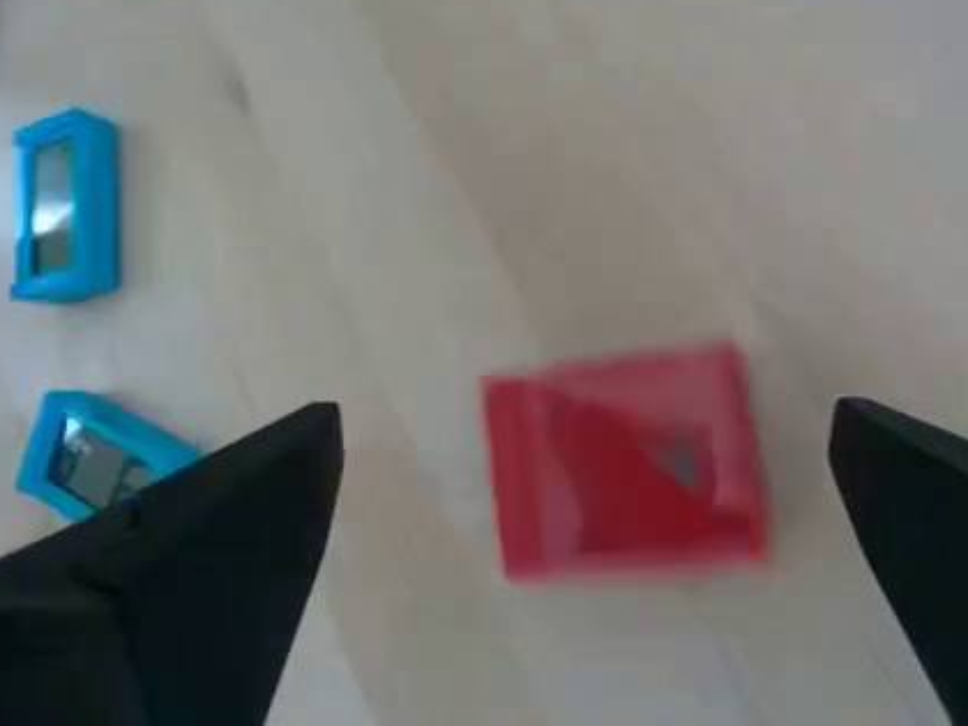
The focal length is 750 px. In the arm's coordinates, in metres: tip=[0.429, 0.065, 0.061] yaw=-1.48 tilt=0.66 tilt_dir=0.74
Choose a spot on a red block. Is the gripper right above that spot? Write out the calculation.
Red block: at (625, 462)
Where the gripper would land: (675, 431)
Error right in the image ≈ -0.011 m
Error up in the image ≈ -0.006 m
Image right, in the arm's axes = (cos(yaw), sin(yaw)) = (cos(-1.48), sin(-1.48)) = (0.091, -0.996)
Image up, in the arm's axes = (-sin(yaw), cos(yaw)) = (0.996, 0.091)
Move = error right × image right + error up × image up = -0.011 × (0.091, -0.996) + (-0.006) × (0.996, 0.091) = (-0.007, 0.010) m
Target = tip + move = (0.429, 0.065) + (-0.007, 0.010) = (0.422, 0.075) m
Distance to move = √((-0.007)² + 0.010²) = 0.012 m
Lined up (within 0.02 m)? 0.012 < 0.02, so yes
